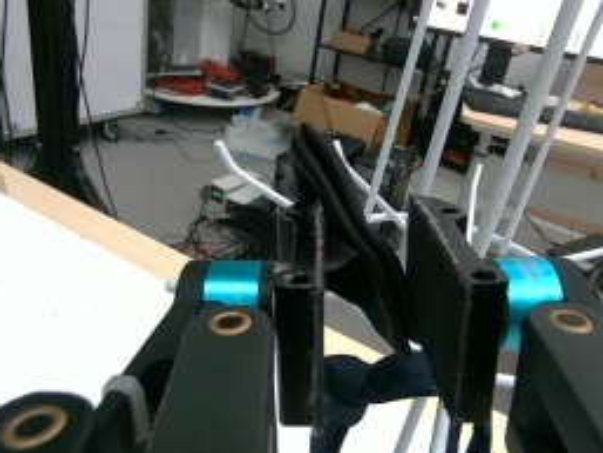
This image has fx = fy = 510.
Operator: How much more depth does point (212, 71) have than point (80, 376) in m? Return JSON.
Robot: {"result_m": 2.51}
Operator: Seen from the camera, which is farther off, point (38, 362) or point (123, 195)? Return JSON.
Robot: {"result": "point (123, 195)"}
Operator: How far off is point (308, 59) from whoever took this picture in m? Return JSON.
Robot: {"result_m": 3.33}
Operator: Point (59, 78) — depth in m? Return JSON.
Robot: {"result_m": 1.28}
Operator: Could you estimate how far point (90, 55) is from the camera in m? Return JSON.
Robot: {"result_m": 2.23}
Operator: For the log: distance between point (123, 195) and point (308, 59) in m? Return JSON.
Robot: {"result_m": 1.82}
